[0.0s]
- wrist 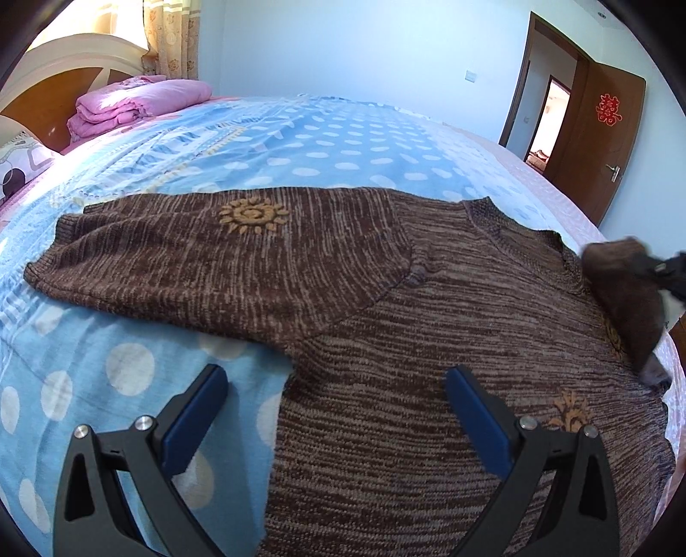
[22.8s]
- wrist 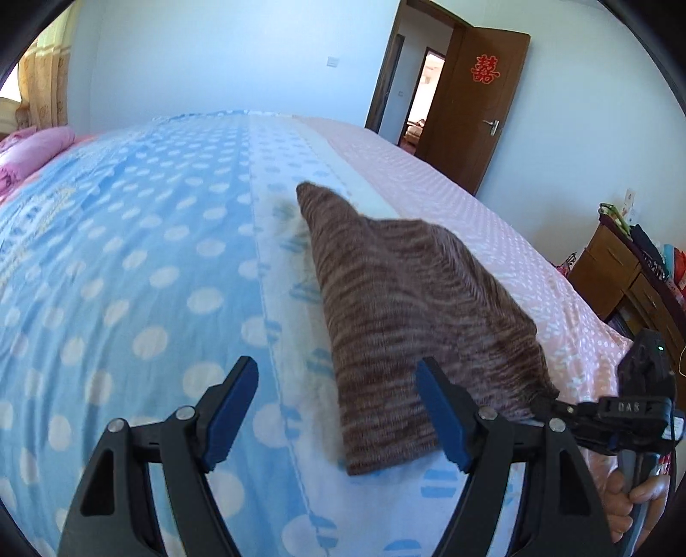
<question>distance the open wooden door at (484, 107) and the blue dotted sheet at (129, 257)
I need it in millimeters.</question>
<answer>2567 millimeters</answer>
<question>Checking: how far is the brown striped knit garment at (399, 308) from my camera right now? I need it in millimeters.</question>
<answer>170 millimeters</answer>
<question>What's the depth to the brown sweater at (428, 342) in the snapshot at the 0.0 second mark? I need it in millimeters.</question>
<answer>124 millimeters</answer>
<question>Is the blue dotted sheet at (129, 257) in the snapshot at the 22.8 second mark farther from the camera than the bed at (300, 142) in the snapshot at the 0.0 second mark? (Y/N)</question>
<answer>N</answer>
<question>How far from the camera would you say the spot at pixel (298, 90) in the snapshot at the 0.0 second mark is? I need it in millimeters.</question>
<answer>1590 millimeters</answer>
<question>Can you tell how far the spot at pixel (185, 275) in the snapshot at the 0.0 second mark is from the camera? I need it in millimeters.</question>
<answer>137 millimeters</answer>
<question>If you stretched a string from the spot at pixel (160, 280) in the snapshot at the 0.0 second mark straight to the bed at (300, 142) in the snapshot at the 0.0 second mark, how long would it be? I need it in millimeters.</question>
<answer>321 millimeters</answer>
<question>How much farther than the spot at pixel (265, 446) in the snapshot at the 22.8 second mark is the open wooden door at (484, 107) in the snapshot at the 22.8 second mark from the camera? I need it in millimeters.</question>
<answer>1440 millimeters</answer>
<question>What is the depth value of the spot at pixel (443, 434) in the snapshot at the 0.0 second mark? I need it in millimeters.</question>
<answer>91 millimeters</answer>
